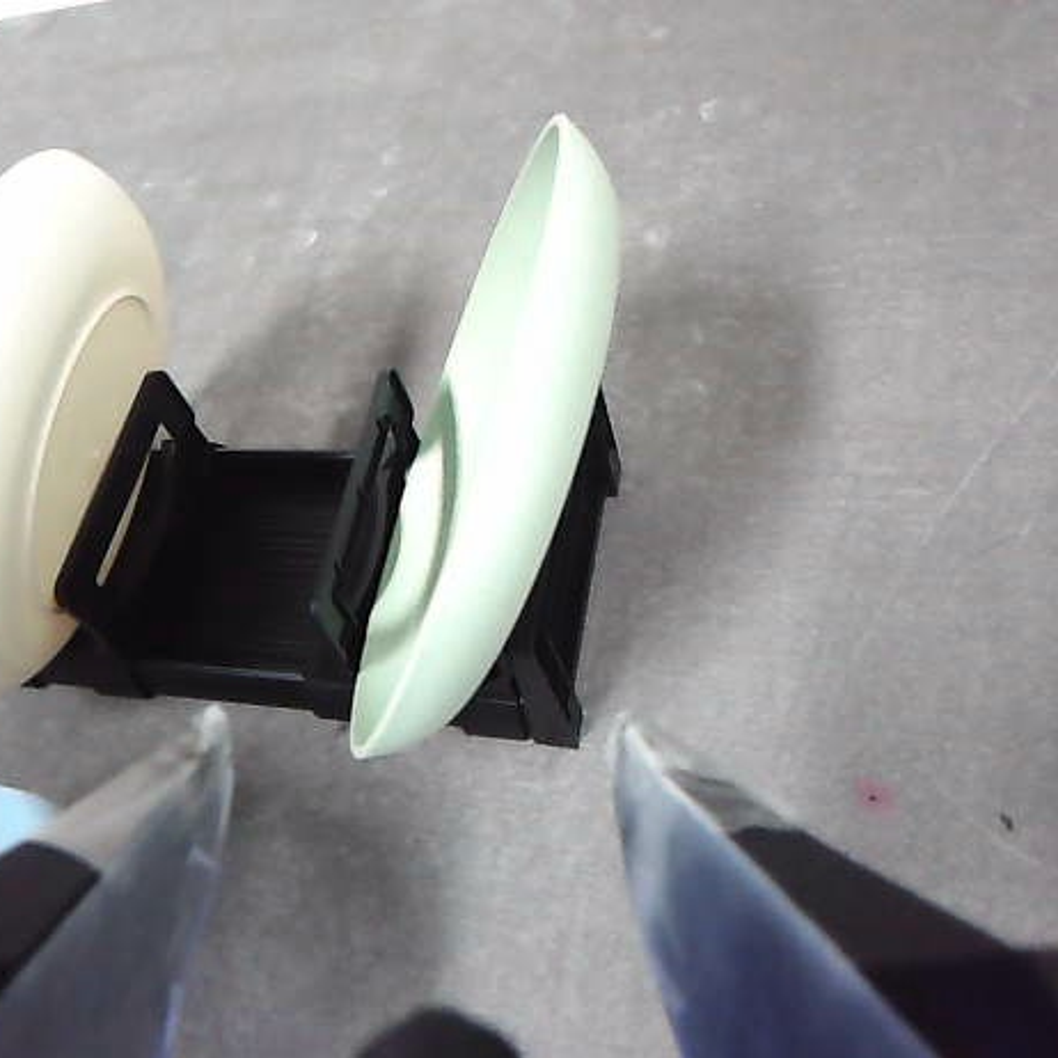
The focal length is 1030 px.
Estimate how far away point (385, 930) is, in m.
0.344
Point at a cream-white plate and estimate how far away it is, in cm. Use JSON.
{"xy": [19, 438], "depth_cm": 29.8}
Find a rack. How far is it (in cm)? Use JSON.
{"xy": [225, 575], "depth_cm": 43.6}
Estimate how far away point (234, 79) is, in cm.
63.6
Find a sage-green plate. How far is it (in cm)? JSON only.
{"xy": [509, 438], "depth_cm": 22.6}
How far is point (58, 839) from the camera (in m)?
0.095
